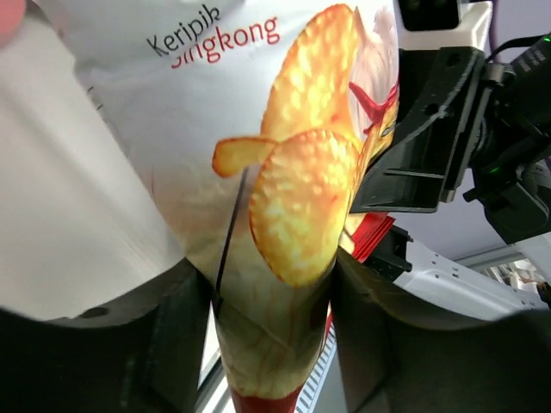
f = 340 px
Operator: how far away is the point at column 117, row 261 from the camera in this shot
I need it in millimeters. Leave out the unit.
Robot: 324
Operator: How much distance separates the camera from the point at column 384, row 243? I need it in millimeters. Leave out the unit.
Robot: 403
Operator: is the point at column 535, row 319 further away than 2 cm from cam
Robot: yes
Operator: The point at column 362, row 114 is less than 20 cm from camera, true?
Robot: yes
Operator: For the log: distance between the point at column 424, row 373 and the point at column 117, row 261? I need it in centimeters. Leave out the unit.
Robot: 32.2
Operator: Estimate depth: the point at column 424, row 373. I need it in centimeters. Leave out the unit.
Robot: 5.8
